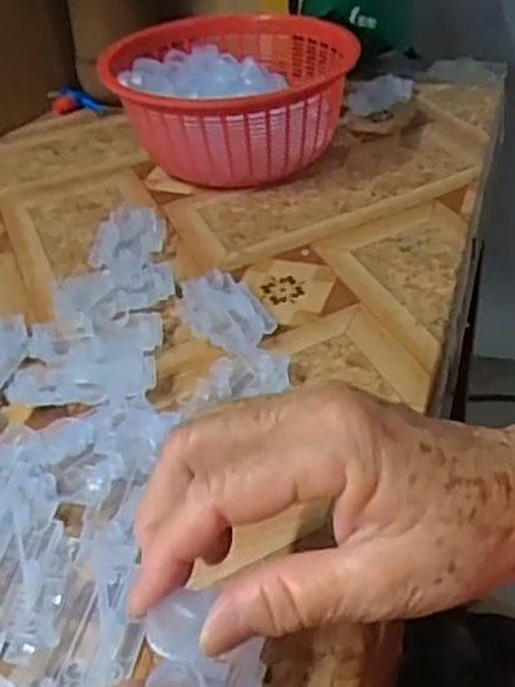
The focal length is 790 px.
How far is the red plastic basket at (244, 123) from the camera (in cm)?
66.2
